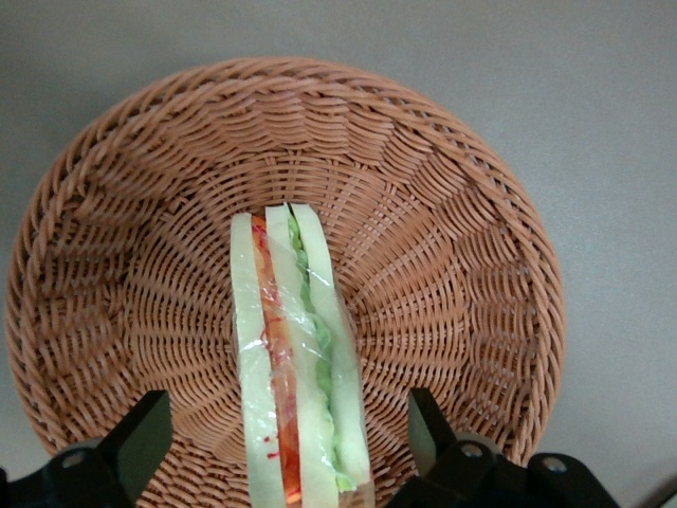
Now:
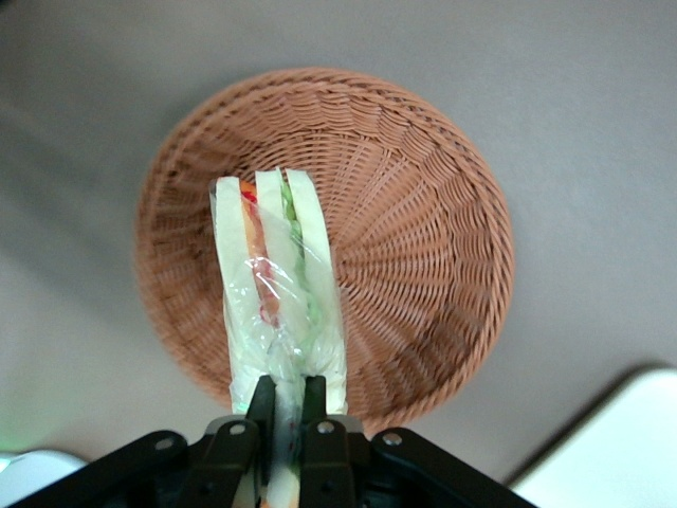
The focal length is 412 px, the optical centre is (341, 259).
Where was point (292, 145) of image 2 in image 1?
[259, 169]
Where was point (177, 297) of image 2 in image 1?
[81, 374]
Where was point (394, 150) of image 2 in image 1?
[400, 186]
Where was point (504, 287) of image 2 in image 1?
[548, 381]
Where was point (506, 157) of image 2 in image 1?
[544, 202]
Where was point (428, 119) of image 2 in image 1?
[460, 144]
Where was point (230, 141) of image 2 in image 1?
[169, 157]
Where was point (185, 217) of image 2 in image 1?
[98, 261]
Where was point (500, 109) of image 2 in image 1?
[541, 140]
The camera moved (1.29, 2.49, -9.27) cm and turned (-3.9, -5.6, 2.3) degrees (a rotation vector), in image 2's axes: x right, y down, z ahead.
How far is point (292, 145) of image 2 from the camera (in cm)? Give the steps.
Match in image 1: (259, 169)
Lens distortion: small
Corrected for the turn = (259, 169) rotated by (3.9, 5.6, -2.3) degrees = (295, 143)
Shift in x = 295 - 292 = 3 px, too small to triangulate
Depth ≈ 32.5 cm
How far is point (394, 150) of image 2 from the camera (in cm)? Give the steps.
Match in image 1: (400, 186)
Lens distortion: small
Corrected for the turn = (400, 186) rotated by (3.9, 5.6, -2.3) degrees = (439, 152)
Shift in x = 439 - 394 = 45 px
Pixels from centre = 439 - 341 = 98 px
Depth = (focal length · move right - pixels from centre · move ahead) / shift = (412 · 1.29 - 98 · (-9.27)) / 45 = (531.48 - (-908.46)) / 45 = 1439.94 / 45 = 32.0 cm
